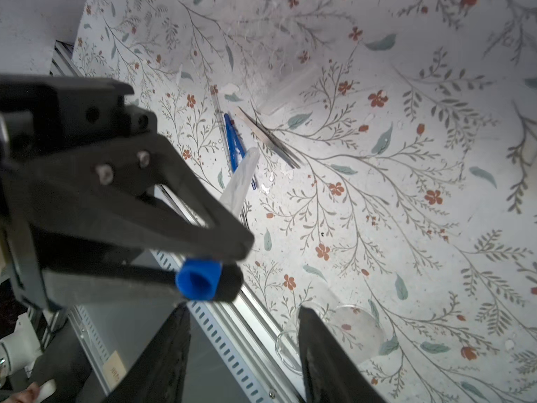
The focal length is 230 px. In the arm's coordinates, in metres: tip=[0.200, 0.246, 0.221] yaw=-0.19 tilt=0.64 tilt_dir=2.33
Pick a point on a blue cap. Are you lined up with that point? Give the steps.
Blue cap: at (199, 279)
Going straight down, the gripper lands at: (333, 215)
Offset right in the image ~ -0.013 m
Offset up in the image ~ 0.018 m (as if seen from straight overhead; perspective puts the point's pixel below the landing spot)
Image right, in the arm's axes = (cos(yaw), sin(yaw)) = (cos(-0.19), sin(-0.19)) = (0.982, -0.189)
Image up, in the arm's axes = (-sin(yaw), cos(yaw)) = (0.189, 0.982)
Move = offset right * image right + offset up * image up = -0.013 * (0.982, -0.189) + 0.018 * (0.189, 0.982) = (-0.009, 0.020) m
Target = tip + move = (0.200, 0.246) + (-0.009, 0.020) = (0.191, 0.266) m
Length of the move = sqrt((-0.009)**2 + 0.020**2) = 0.022 m
Lined up (within 0.02 m)? 0.022 >= 0.02, so no
